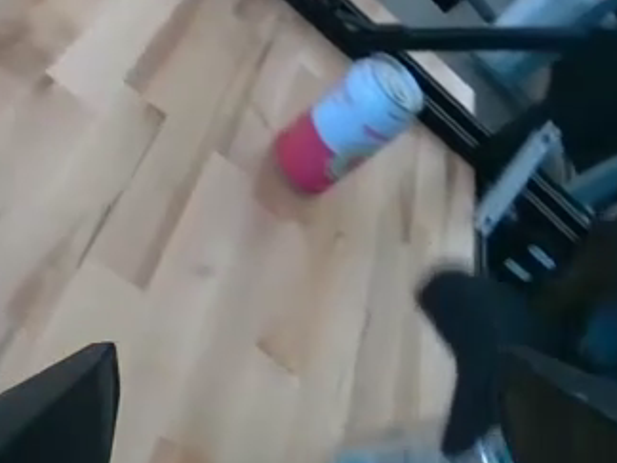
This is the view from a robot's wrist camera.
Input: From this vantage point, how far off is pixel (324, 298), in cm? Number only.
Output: 50.5
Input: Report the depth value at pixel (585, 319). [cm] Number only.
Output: 29.3
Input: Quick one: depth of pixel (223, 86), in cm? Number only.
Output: 55.2
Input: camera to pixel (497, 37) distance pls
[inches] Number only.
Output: 27.3
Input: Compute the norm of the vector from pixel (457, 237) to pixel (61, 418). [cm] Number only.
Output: 65.9
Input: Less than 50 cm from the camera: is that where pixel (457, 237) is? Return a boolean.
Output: False
